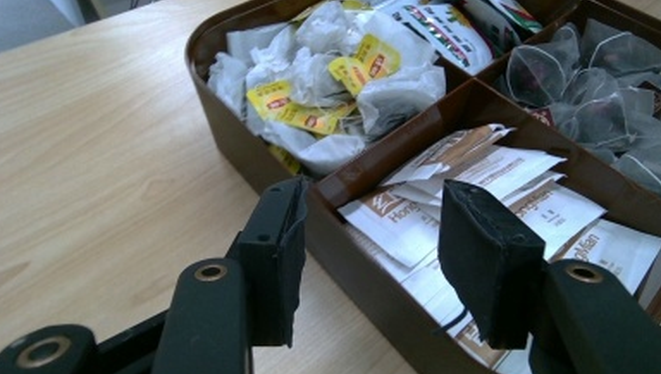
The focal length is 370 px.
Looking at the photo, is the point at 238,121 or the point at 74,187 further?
the point at 74,187

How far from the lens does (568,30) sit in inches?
9.90

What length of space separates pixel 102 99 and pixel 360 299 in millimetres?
232

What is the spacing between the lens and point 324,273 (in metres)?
0.200

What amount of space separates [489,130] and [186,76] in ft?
0.720

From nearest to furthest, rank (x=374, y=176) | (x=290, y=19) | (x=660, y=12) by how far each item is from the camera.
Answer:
(x=374, y=176)
(x=290, y=19)
(x=660, y=12)

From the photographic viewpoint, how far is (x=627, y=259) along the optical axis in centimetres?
16.9

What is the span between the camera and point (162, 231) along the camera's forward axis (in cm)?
21.3

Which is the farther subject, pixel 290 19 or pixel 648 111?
pixel 290 19

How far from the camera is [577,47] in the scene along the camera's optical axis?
24.6 centimetres

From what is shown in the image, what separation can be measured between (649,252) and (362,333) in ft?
0.463

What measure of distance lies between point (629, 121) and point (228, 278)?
0.766 ft

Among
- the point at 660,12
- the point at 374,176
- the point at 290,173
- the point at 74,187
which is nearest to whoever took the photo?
the point at 290,173

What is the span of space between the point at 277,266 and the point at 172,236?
16.0 centimetres

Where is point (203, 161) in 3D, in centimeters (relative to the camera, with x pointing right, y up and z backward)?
(-8.1, 1.6, -24.1)

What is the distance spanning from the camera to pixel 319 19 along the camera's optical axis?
0.224 meters

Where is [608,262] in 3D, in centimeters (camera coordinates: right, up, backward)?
(13.0, -3.5, -16.9)

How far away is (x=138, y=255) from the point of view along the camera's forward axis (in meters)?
0.205

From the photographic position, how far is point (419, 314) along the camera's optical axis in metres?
0.130

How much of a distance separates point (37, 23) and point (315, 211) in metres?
1.732

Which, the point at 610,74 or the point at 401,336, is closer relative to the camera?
the point at 401,336

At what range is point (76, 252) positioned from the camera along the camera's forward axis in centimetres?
20.6

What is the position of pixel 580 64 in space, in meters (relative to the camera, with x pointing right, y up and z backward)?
(0.168, 0.082, -0.245)
